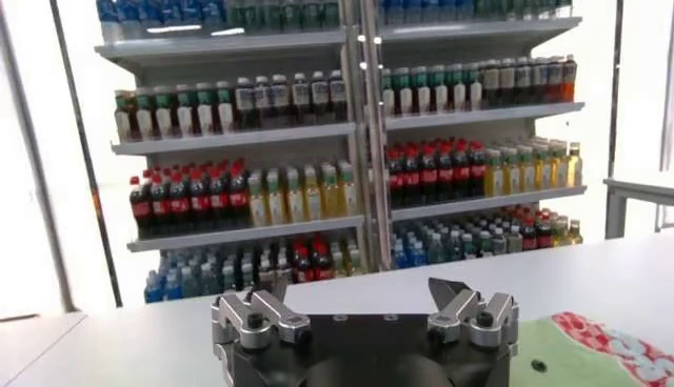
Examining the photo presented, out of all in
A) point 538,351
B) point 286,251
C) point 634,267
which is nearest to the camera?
point 538,351

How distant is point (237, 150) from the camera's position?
1581mm

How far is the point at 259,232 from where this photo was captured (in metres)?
1.303

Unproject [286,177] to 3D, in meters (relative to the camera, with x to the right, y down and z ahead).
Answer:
(-0.194, -0.084, 1.348)

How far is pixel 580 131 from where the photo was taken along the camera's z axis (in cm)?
202.9

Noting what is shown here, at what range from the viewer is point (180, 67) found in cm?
147.6

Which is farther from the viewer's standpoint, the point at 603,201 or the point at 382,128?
the point at 603,201

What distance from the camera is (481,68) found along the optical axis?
1.392 metres

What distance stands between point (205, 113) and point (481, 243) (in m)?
1.207

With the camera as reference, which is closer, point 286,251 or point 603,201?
point 286,251

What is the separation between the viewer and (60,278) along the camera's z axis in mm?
1853

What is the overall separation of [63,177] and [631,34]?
3.213 m

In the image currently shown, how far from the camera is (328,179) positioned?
4.417ft

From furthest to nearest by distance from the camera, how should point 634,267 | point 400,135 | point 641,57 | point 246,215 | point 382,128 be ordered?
point 641,57 > point 400,135 > point 246,215 > point 382,128 > point 634,267

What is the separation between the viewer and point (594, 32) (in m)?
1.927

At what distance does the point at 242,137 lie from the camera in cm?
125.6

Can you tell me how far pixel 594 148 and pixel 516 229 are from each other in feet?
3.536

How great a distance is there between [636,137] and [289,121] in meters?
2.166

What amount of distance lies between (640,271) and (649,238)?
0.633ft

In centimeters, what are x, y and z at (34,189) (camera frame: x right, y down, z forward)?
(-153.6, -4.7, 174.5)

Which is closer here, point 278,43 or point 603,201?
point 278,43

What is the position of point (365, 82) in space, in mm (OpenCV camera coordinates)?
(100, -403, 1202)

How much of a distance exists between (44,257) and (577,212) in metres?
3.074
